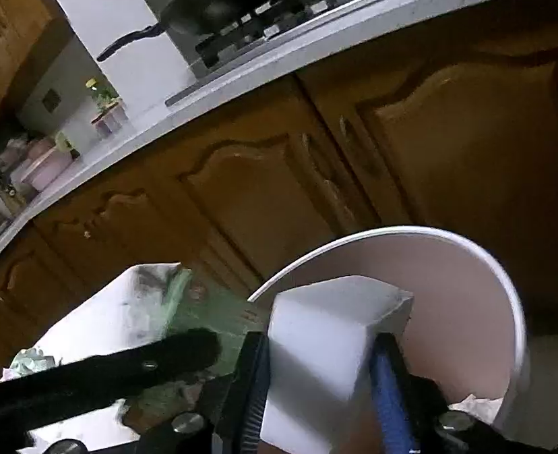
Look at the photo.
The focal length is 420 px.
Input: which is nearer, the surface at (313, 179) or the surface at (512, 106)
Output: Comparing how far the surface at (313, 179) and the surface at (512, 106) are from the camera, the nearer is the surface at (512, 106).
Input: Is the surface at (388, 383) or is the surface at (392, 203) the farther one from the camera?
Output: As for the surface at (388, 383) and the surface at (392, 203), the farther away is the surface at (392, 203).
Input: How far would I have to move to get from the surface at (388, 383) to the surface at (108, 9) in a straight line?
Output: The real-world distance between the surface at (388, 383) and the surface at (108, 9) is approximately 1257 mm.
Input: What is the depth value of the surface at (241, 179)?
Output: The surface at (241, 179) lies at roughly 818 mm from the camera.
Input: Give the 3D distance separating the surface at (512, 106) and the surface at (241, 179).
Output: In the real scene, the surface at (512, 106) and the surface at (241, 179) are separated by 518 mm, point to point.
